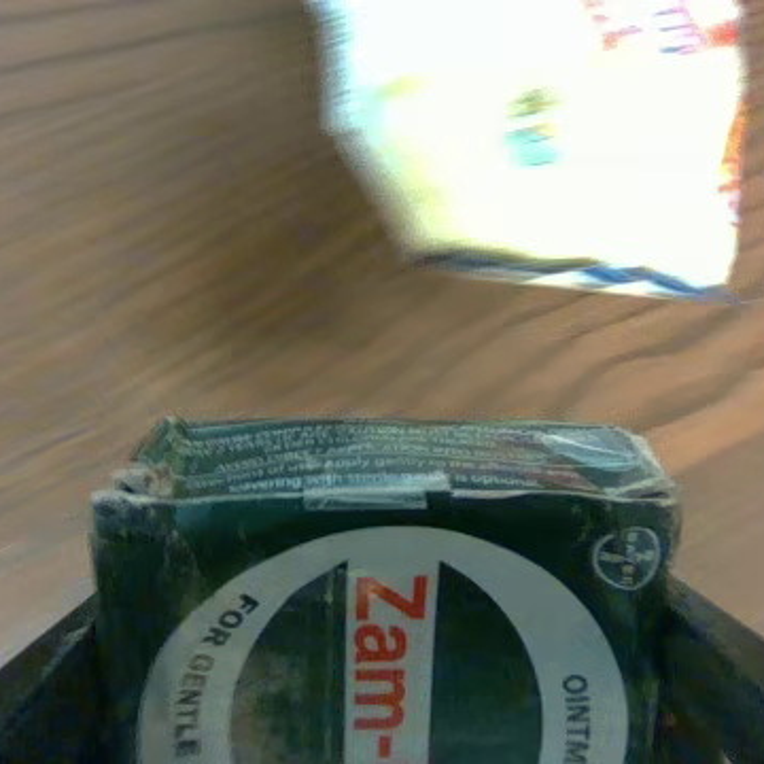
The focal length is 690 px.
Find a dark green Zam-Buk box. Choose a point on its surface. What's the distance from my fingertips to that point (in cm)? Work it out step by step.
Where the fingertips would meet: at (359, 631), depth ≈ 9.5 cm
Dark green Zam-Buk box: at (383, 580), depth ≈ 7.0 cm
Forward = object depth - fingertip depth = 7.0 - 9.5 = -2.5 cm
Right of the fingertips ≈ 0.2 cm
Down from the fingertips ≈ -1.4 cm
Total distance = sqrt(forward^2 + right^2 + down^2) = sqrt((-2.5)^2 + 0.2^2 + (-1.4)^2) = 2.9 cm
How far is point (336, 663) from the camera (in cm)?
7.1
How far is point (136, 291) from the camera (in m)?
0.217
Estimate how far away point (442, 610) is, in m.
0.071
